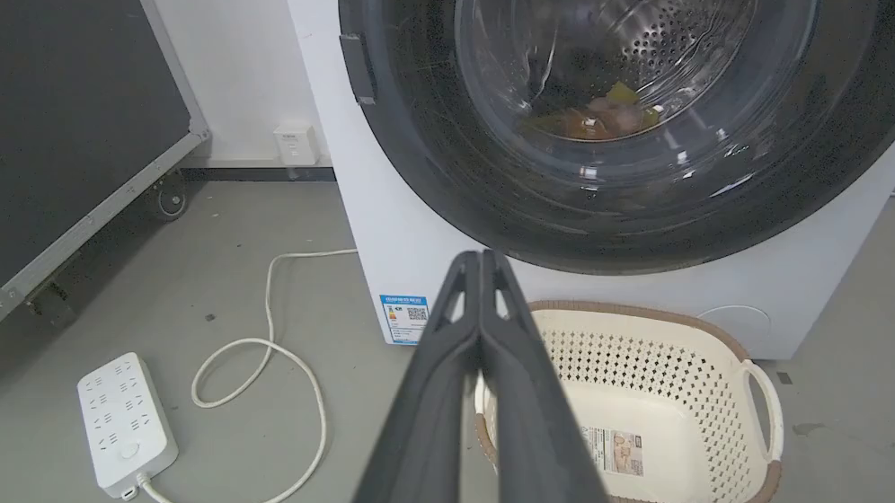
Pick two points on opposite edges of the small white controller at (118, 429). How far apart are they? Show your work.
Actual size ≈ 10.9 cm
Opposite edges: (88, 441), (164, 413)
Apparent size = √((164 - 88)² + (441 - 413)²) = 81 px
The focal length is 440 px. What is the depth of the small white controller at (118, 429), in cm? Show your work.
Depth = focal length × actual size / apparent size = 440 × 10.9 / 81 = 59.2 cm
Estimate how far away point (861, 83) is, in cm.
34.9
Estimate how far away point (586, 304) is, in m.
0.579
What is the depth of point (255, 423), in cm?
64.0
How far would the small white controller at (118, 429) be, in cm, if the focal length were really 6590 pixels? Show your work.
Depth = focal length × actual size / apparent size = 6590 × 10.9 / 81 = 886.8 cm
